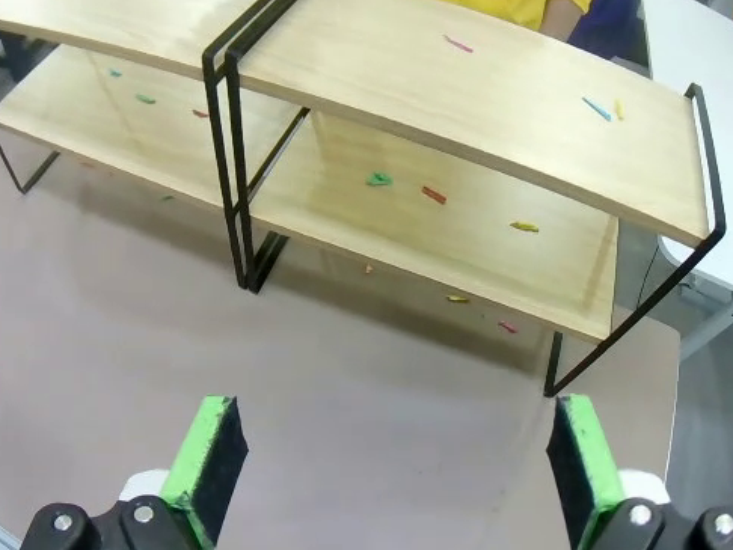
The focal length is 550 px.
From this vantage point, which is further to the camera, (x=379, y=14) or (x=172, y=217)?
(x=172, y=217)

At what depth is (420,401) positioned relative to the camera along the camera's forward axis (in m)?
0.627

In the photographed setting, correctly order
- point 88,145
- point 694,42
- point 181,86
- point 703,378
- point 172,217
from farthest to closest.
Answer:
1. point 703,378
2. point 694,42
3. point 172,217
4. point 181,86
5. point 88,145

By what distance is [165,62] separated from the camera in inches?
15.79

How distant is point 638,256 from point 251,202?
1532 millimetres

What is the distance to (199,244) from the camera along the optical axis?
2.308 feet

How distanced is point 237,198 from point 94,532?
1.537 feet

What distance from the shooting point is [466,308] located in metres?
0.697

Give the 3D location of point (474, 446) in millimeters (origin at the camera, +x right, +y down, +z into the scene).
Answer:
(124, 201, 604)

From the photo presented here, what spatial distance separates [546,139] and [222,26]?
0.286m

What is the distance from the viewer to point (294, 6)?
1.461 ft

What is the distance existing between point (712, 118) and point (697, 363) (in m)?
0.927

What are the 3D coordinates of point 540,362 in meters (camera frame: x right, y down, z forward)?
(0.222, 0.113, 0.666)

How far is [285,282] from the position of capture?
2.265 ft

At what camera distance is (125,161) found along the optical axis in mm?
565

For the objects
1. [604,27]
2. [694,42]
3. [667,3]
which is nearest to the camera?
[694,42]

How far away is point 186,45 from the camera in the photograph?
1.333 ft

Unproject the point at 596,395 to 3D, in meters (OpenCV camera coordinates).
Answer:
(0.294, 0.157, 0.645)

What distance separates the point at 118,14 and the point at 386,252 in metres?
0.350

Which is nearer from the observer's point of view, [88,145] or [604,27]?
[88,145]

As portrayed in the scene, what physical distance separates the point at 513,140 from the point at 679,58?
1073mm

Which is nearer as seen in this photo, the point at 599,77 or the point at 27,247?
the point at 599,77

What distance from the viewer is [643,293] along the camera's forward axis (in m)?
1.602
